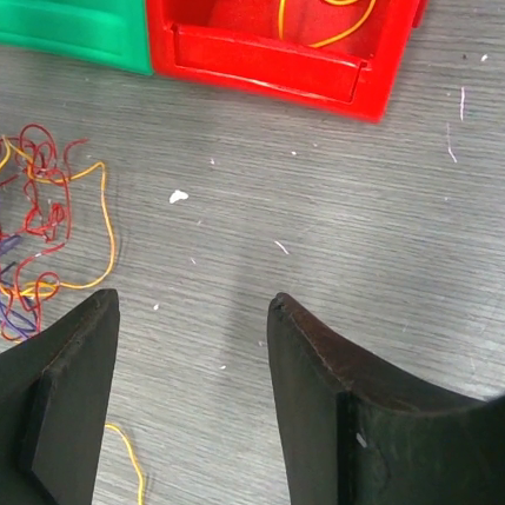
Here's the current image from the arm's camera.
Question: Left or right: where is the red bin located at (218,46) relative to the jaws?
Options: left | right
Answer: right

Question: What lateral correction lines the TCP up with the green plastic bin located at (79,18)?
Options: 6.0 cm left | 6.0 cm right
Answer: 6.0 cm left

Question: What distance along the pointing axis separates the jaws from the green plastic bin located at (79,18)?
Options: 18.1 cm | 9.3 cm
Answer: 18.1 cm

Question: Along the approach direction, how far must the gripper still advance to reach the red bin located at (218,46)?
Options: 5.5 cm | 14.7 cm | 24.1 cm | 9.0 cm
Answer: 14.7 cm

